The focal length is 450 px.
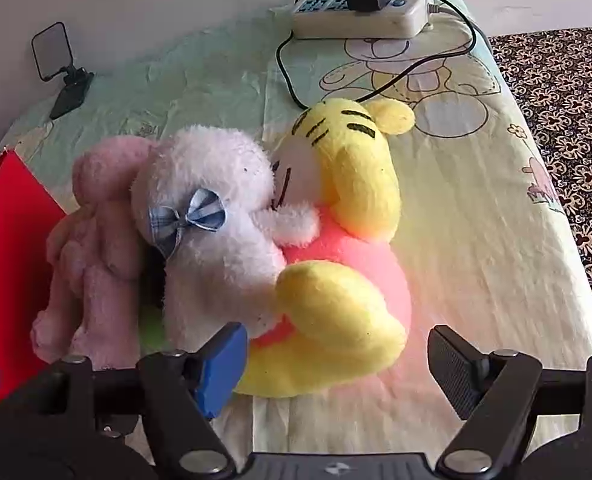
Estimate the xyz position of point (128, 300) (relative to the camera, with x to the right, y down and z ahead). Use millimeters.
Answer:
(-96, 35, 245)

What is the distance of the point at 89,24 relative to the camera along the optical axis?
625mm

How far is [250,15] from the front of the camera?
617mm

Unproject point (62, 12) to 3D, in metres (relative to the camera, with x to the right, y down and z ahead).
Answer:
(-0.394, -0.364, 0.604)

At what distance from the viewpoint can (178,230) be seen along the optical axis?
218 mm

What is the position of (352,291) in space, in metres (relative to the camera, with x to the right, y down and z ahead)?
(0.021, 0.020, 0.171)

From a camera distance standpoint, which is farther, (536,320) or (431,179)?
(431,179)

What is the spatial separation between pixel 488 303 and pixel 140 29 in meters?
0.651

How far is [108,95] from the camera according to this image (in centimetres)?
61.6

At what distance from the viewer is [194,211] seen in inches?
8.40

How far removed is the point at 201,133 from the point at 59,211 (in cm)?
22.0

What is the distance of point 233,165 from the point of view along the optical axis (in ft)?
0.728

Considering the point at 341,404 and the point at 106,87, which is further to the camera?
the point at 106,87

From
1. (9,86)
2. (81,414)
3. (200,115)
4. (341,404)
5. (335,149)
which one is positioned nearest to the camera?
(81,414)

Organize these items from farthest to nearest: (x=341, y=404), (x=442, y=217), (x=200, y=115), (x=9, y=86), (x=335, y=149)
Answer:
1. (x=9, y=86)
2. (x=200, y=115)
3. (x=442, y=217)
4. (x=341, y=404)
5. (x=335, y=149)

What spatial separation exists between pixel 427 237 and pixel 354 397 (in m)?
0.118

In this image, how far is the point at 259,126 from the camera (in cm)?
43.4

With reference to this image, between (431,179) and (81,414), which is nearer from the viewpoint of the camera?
(81,414)

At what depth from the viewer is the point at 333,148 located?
0.219 metres

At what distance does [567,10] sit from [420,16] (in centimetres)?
34.3

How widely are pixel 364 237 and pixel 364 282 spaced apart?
0.045 metres

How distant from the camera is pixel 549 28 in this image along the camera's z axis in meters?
0.592
